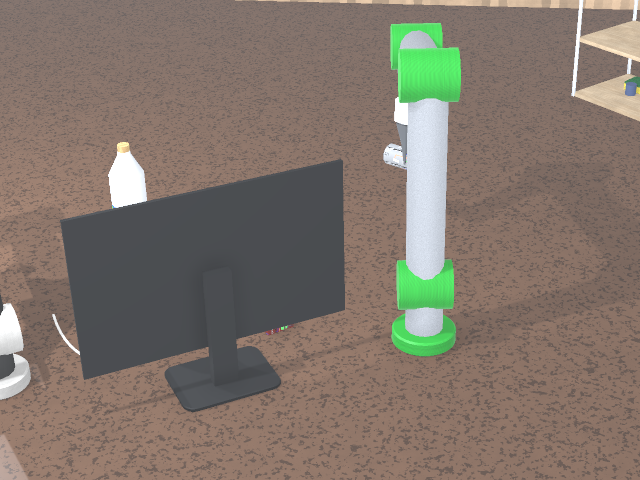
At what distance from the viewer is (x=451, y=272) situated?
2517mm

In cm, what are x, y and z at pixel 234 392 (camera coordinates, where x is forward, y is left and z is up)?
(245.7, 18.0, -32.2)

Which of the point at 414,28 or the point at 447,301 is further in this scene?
the point at 414,28

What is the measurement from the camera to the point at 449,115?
3773 millimetres

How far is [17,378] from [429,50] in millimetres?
1104

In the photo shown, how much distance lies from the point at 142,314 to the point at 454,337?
0.707m

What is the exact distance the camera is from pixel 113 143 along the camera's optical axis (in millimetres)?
3640

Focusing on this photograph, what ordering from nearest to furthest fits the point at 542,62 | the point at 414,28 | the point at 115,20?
the point at 414,28, the point at 542,62, the point at 115,20

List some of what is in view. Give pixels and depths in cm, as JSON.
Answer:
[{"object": "monitor", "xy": [207, 278], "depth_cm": 235.0}]

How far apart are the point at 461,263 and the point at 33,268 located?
1.085m

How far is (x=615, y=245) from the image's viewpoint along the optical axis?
299.3 cm

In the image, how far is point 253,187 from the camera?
2335mm

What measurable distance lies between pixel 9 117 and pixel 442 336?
6.286 ft

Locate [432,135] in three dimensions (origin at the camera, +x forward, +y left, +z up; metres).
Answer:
(2.366, -0.229, 0.212)

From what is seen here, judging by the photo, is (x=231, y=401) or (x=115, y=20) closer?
(x=231, y=401)

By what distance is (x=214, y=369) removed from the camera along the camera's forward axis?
245.7cm

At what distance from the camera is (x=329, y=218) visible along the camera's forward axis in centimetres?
244.7

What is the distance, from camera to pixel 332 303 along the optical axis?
2549mm
